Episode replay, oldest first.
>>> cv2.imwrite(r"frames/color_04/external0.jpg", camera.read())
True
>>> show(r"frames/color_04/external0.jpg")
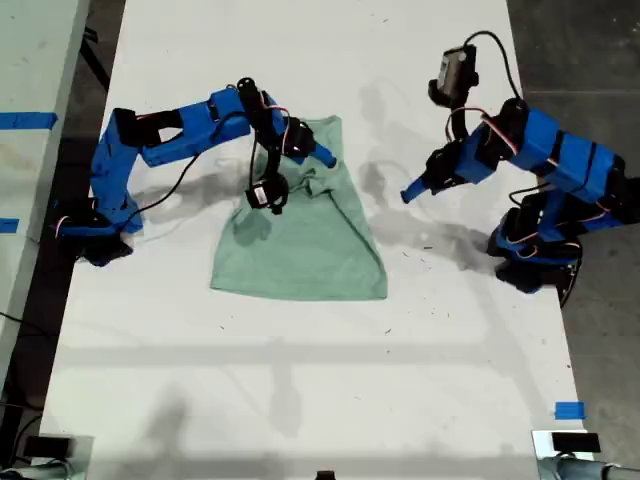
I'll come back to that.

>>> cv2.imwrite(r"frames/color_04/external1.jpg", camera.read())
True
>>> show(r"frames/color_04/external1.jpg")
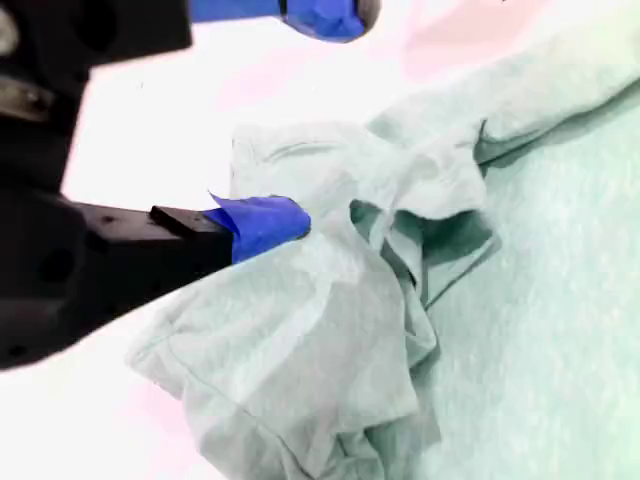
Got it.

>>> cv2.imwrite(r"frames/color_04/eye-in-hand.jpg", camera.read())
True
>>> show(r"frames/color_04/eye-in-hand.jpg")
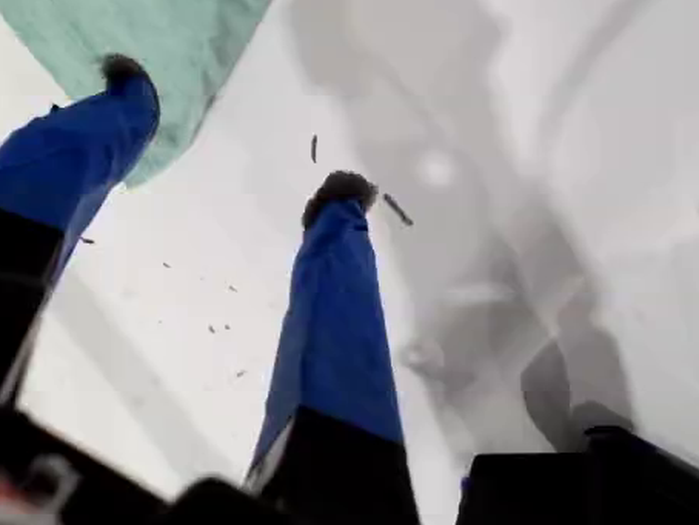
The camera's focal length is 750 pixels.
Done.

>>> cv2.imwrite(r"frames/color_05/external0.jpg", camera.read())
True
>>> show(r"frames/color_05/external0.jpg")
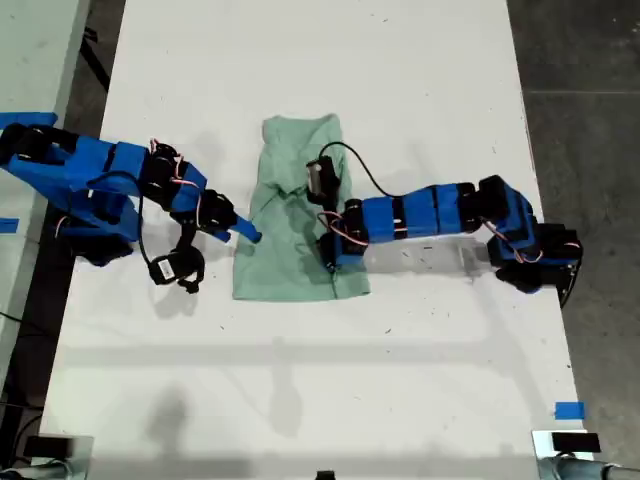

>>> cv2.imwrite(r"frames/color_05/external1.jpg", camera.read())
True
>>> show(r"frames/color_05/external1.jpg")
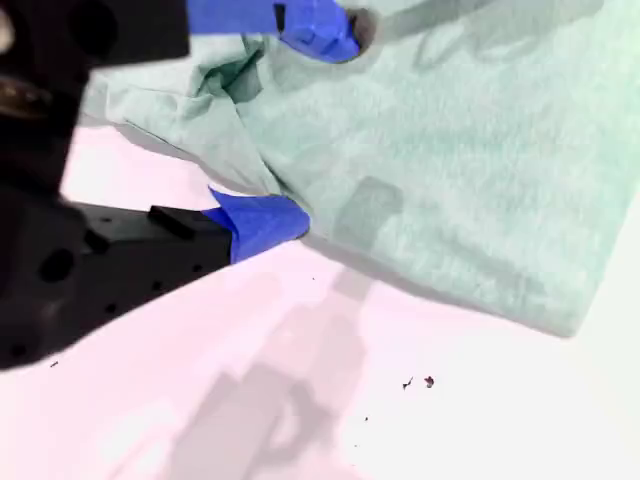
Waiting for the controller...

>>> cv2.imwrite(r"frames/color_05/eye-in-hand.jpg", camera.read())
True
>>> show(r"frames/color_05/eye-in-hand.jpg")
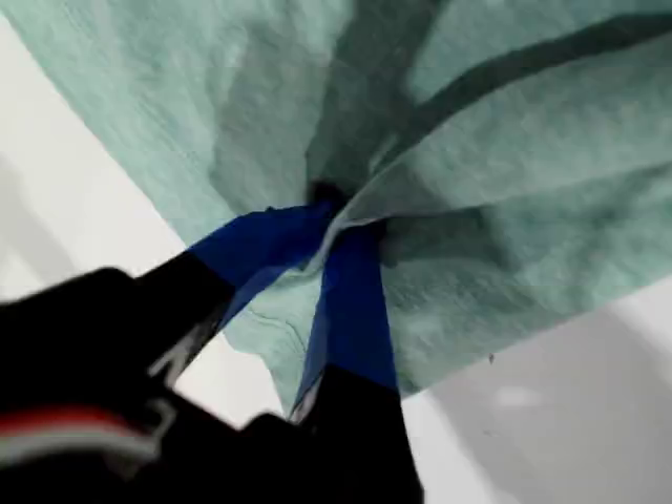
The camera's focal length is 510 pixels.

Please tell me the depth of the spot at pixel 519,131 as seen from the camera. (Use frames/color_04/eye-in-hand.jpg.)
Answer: 250 millimetres
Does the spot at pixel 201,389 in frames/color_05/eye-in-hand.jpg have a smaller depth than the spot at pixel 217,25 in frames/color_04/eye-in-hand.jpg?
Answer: Yes
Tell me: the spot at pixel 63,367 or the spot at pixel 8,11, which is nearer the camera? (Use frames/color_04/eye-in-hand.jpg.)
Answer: The spot at pixel 8,11
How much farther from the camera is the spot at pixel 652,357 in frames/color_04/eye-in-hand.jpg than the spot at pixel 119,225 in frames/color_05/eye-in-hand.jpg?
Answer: 59 millimetres
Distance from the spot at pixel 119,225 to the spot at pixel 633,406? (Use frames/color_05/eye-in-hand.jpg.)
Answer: 178 millimetres
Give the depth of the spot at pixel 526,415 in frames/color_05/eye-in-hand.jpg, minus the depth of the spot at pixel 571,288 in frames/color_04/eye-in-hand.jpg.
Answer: -111 millimetres
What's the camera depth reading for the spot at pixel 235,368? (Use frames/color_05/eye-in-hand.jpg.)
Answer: 213 millimetres
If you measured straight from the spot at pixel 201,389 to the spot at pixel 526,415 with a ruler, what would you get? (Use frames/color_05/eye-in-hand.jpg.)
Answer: 141 millimetres
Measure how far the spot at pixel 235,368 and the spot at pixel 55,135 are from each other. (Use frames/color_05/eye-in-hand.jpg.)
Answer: 111 millimetres
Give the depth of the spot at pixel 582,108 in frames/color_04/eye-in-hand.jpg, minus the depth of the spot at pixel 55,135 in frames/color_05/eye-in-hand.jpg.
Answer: 45 millimetres
